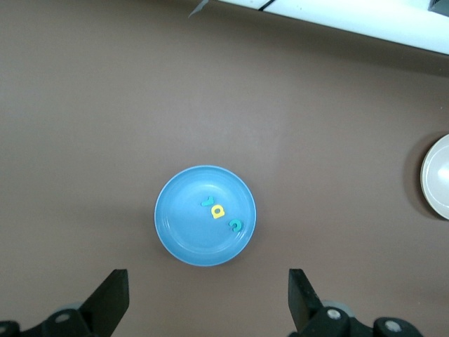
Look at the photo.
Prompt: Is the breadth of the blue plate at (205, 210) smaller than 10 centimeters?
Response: No.

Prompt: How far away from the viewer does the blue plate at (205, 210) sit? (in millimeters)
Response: It's about 551 millimeters away.

